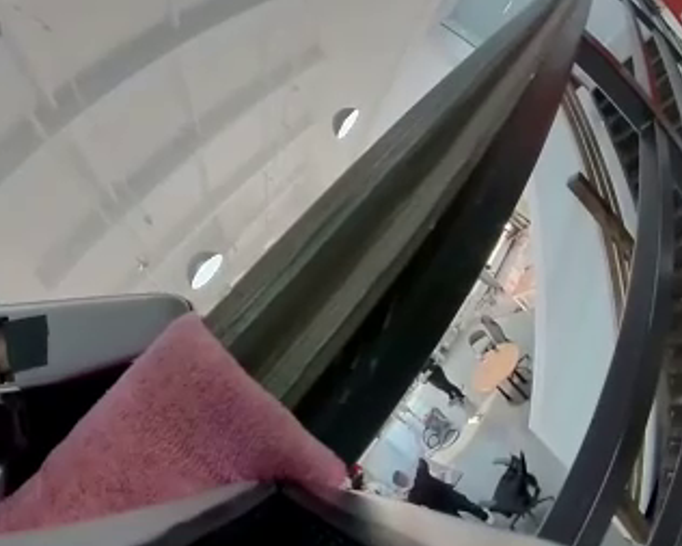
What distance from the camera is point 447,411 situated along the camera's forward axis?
5.116 m

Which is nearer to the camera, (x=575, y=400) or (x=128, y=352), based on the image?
(x=128, y=352)

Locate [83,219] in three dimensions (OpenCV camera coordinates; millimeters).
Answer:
(-2492, -628, 2629)

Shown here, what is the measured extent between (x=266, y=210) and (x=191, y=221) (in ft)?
6.100

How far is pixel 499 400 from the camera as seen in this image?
4508mm

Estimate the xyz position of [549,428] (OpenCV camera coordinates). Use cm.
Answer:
(124.9, 84.6, 166.0)

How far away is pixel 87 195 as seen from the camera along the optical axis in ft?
8.351

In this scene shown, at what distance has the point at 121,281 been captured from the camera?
11.897 feet

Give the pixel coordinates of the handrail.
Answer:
(419, 255)

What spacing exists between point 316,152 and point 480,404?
5007 mm

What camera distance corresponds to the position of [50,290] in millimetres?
2633

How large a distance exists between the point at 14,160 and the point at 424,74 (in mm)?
4741

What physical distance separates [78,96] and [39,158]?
591mm

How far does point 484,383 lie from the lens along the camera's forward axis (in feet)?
13.982

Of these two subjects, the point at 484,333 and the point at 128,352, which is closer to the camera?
the point at 128,352

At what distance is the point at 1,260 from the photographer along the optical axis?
6.417ft

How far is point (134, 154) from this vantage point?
2795mm

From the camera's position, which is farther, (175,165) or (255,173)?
(255,173)

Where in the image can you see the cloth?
[149, 441]
